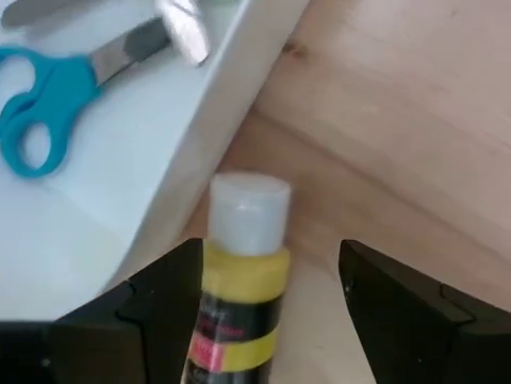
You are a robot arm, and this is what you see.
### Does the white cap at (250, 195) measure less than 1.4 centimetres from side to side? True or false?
false

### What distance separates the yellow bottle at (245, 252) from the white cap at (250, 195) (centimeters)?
about 1.9 centimetres

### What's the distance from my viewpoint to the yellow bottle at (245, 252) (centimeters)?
about 11.0 centimetres

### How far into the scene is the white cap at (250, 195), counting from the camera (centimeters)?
about 10.6 centimetres

